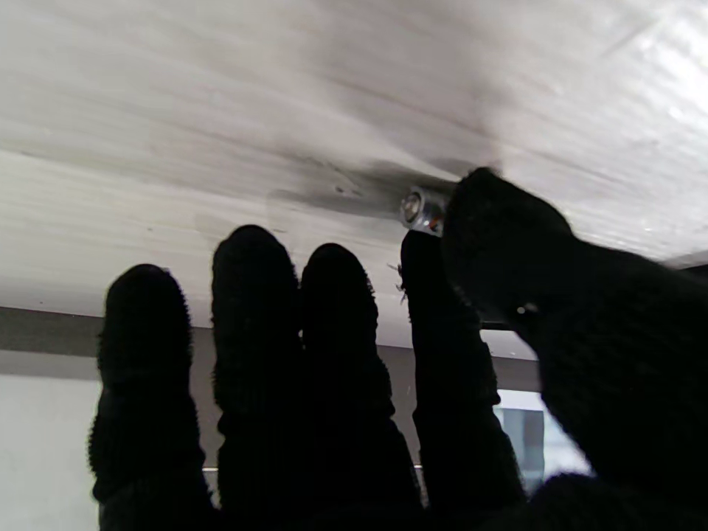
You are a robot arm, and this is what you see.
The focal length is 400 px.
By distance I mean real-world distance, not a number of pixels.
How far is point x=87, y=369 from point x=71, y=82?
=> 43.1 cm
Tell me the distance from the viewpoint to point x=602, y=213.
=> 10.1 cm
Point x=71, y=82 further away than point x=87, y=369? Write 1 for yes and 0 for no.
=> 0
Compute the depth of point x=444, y=190 in camera coordinates.
=> 9.4 cm
Is point x=76, y=423 nearer the camera than point x=404, y=361 is? Write 1 for yes and 0 for no.
=> 1
How far off is point x=51, y=336 from whoever took this picture?
=> 40.8 cm
